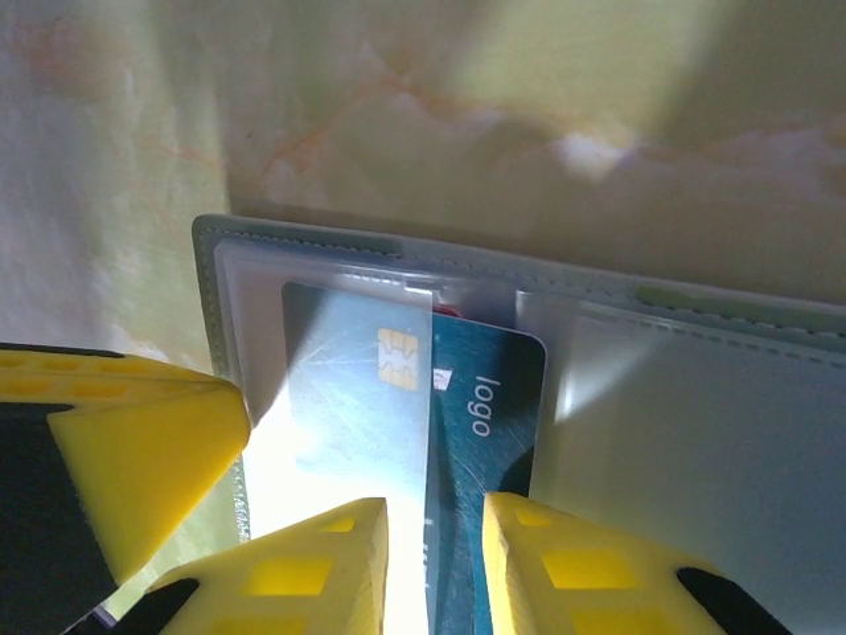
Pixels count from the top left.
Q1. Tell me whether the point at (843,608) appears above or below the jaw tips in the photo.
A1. Below.

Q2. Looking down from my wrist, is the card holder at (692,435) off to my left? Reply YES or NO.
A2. NO.

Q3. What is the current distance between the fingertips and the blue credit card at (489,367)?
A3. Roughly 1.2 inches.

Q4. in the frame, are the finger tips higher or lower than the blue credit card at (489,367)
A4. Lower.

